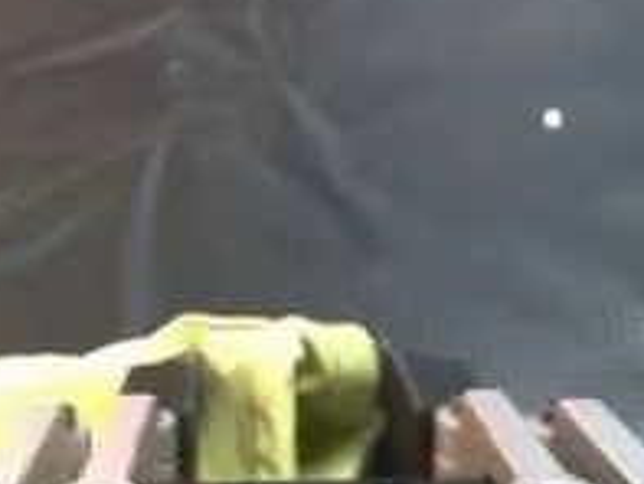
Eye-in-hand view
Query: camera to the point at (x=521, y=210) distance pls
Result: 0.276 m.
Query: Let me know the depth of the point at (x=606, y=31).
Result: 0.318 m.
Query: At what distance from the camera does the point at (x=204, y=86) appear?
Result: 0.320 m.
Query: Now determine: the point at (x=76, y=331) or the point at (x=403, y=50), which is farther from the camera?
Result: The point at (x=403, y=50).
Query: What's the z-distance of the point at (x=442, y=148) from the camera?
Result: 0.292 m.
Query: What's the distance to the point at (x=426, y=207) from the camera position?
Result: 0.280 m.
